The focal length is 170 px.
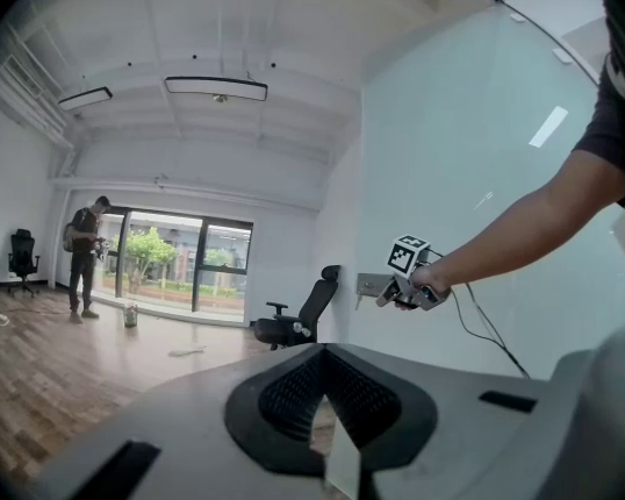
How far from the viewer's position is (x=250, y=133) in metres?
2.839

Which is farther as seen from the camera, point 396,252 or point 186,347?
point 186,347

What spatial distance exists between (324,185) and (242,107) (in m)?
1.901

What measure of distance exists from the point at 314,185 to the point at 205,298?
300.0cm

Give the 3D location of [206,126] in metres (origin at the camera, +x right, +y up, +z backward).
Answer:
(-1.983, 2.302, -2.610)

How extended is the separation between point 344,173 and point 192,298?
3.420 metres

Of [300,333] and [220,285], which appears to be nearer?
[300,333]

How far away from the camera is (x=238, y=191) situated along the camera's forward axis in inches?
100.76

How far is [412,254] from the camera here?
0.334m

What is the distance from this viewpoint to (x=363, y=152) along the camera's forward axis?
1.631 meters

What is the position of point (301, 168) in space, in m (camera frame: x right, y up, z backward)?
(-0.216, 1.556, -3.159)

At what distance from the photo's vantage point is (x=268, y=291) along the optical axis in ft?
9.846

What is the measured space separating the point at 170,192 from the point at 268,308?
106.33 inches

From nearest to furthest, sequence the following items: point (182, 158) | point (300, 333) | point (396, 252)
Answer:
point (396, 252) → point (300, 333) → point (182, 158)

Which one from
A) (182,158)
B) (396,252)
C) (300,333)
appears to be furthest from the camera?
(182,158)

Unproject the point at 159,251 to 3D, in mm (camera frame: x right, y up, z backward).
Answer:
(-3035, -14, -2877)

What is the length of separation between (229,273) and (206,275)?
18.46 inches

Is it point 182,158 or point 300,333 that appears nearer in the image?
point 300,333

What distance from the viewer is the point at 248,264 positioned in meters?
2.988

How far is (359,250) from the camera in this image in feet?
4.849

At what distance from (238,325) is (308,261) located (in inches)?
67.42

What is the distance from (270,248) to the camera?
10.065 feet

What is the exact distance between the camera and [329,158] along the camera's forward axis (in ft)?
10.320
